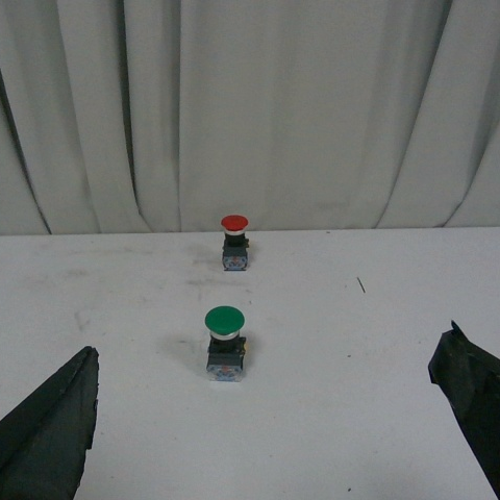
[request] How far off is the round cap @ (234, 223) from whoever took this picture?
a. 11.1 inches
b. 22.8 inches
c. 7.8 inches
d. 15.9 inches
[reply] b. 22.8 inches
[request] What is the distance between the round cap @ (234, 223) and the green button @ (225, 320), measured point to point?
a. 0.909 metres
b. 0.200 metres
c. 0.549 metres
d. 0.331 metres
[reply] b. 0.200 metres
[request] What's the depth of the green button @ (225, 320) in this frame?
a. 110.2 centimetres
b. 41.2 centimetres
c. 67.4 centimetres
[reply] b. 41.2 centimetres
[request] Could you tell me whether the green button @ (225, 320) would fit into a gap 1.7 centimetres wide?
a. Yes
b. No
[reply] b. No
